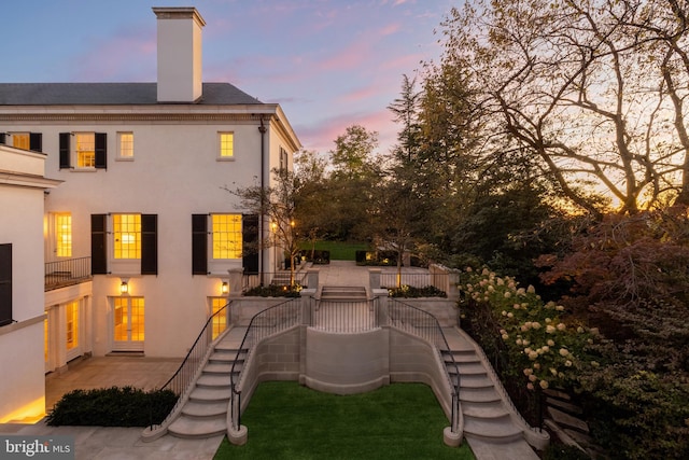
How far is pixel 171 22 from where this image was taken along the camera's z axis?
616 inches

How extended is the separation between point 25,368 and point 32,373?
0.29 m

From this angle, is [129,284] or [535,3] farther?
[129,284]

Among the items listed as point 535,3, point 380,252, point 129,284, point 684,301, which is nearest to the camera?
point 684,301

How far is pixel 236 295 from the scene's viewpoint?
1353 cm

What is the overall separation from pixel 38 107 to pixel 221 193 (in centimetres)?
825

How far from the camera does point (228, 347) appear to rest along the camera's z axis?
11211 millimetres

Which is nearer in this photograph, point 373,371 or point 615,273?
point 615,273

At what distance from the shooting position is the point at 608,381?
21.8 ft

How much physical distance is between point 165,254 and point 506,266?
1397 centimetres

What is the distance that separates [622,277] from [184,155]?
15.6 metres

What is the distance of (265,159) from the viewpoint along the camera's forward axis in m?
15.5

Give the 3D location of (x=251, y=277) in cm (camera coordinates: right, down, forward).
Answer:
(-398, 202, 1556)

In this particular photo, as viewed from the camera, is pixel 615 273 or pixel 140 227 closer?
pixel 615 273

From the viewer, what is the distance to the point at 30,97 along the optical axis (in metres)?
16.5

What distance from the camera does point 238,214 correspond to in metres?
15.6

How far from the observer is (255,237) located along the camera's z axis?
1545 cm

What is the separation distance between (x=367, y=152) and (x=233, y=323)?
30596 millimetres

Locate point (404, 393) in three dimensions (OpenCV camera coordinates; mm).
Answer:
(1743, 4774, 10625)

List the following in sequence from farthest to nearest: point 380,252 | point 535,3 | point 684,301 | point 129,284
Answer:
point 380,252 → point 129,284 → point 535,3 → point 684,301

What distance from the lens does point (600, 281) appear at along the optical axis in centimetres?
874

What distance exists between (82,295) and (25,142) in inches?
282

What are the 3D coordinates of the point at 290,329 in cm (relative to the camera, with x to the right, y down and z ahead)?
(-172, 313, 1152)
